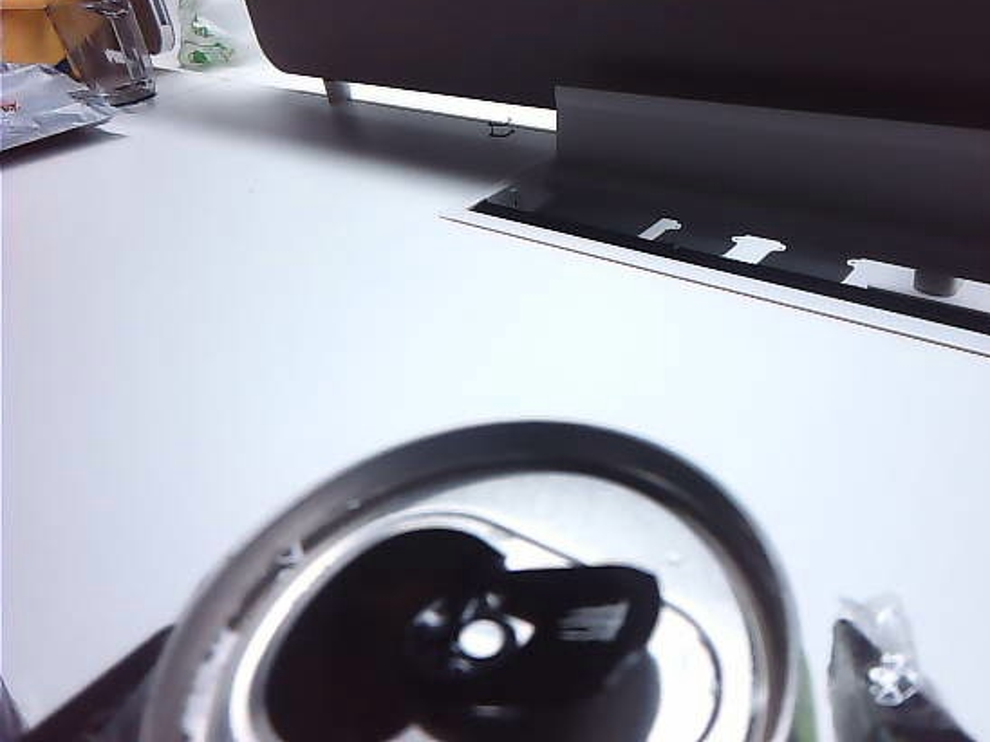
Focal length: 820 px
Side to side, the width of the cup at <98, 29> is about 3 in.
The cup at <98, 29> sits 32 in from the camera.
